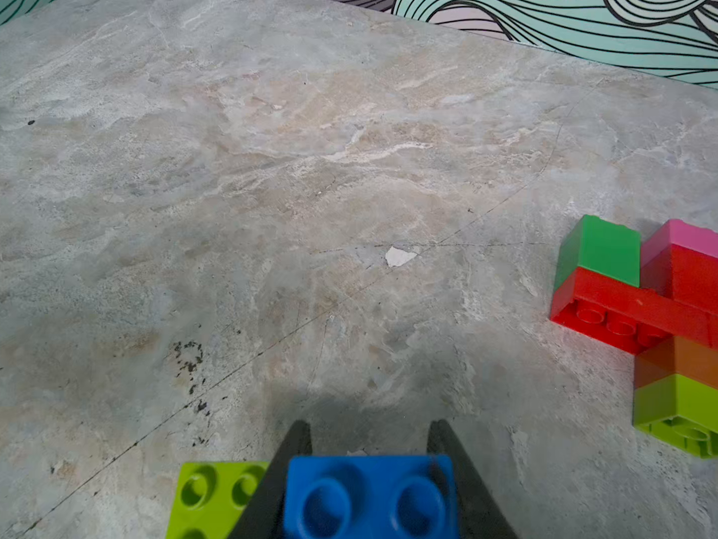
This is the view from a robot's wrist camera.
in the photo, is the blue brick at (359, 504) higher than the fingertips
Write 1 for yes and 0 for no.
0
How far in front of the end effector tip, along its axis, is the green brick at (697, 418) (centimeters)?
4
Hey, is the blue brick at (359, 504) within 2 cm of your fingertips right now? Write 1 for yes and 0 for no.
0
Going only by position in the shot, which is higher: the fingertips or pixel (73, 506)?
the fingertips
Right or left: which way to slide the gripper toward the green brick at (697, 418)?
right
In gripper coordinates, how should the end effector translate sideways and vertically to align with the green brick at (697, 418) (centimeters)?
right 15, down 5
